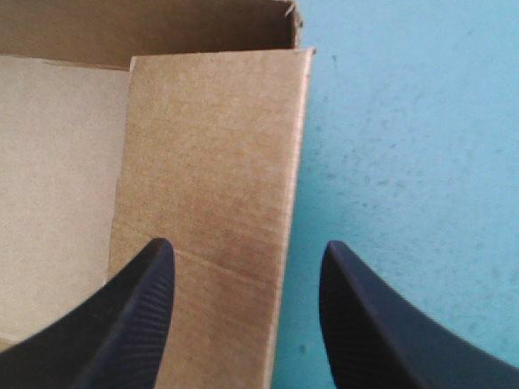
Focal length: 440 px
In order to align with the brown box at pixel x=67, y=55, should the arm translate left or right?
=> Left, that's it.
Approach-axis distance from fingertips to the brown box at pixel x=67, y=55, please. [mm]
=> About 158 mm, forward only.
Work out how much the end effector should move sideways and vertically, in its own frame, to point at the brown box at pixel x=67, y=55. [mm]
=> Go 104 mm to the left and 38 mm up.
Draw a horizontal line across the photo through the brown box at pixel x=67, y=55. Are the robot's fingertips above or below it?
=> The robot's fingertips appear below the brown box at pixel x=67, y=55 in the photo.
